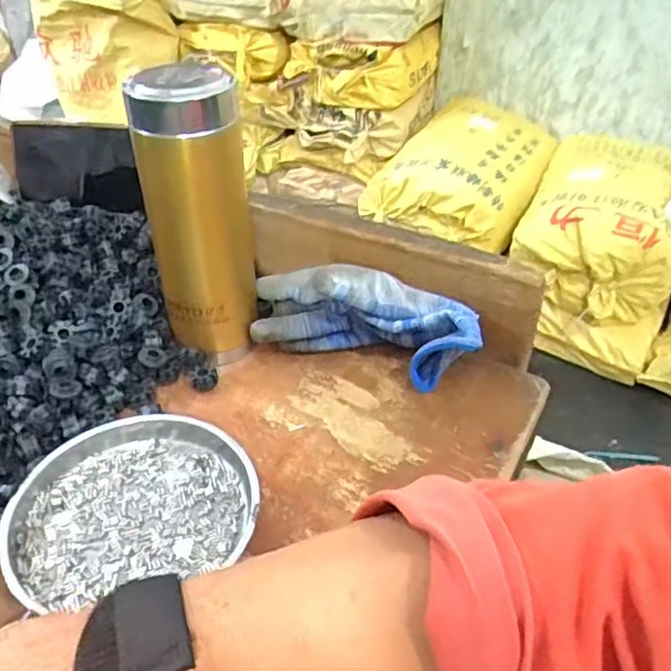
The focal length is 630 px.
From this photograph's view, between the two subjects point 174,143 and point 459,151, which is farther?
point 459,151

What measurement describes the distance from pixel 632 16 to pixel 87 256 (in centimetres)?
152.7

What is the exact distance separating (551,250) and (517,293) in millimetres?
1070

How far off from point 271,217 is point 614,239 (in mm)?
1025

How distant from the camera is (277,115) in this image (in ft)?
6.072

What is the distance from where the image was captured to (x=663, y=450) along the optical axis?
4.541 ft

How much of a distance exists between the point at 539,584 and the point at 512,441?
0.208 metres

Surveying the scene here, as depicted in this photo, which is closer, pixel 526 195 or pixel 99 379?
pixel 99 379

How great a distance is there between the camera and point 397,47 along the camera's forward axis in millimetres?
1702

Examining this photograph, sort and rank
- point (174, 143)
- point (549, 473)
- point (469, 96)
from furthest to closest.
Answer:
point (469, 96) > point (549, 473) > point (174, 143)

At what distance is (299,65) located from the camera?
1820mm

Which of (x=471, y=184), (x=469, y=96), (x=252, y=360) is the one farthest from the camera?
(x=469, y=96)

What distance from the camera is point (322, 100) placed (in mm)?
1840

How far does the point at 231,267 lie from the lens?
419 mm

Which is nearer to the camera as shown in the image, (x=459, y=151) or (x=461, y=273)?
(x=461, y=273)

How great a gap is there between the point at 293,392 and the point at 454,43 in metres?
1.670

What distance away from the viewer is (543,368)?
1.578m

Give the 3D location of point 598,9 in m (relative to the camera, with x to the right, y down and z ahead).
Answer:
(0.646, -0.801, 1.549)

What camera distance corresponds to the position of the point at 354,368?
0.448 m

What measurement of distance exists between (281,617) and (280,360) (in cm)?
27.1

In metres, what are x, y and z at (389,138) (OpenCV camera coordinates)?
(0.162, -0.590, 1.890)

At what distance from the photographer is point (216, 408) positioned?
1.372 ft

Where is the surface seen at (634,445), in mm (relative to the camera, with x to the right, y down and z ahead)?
(686, 253, 1447)
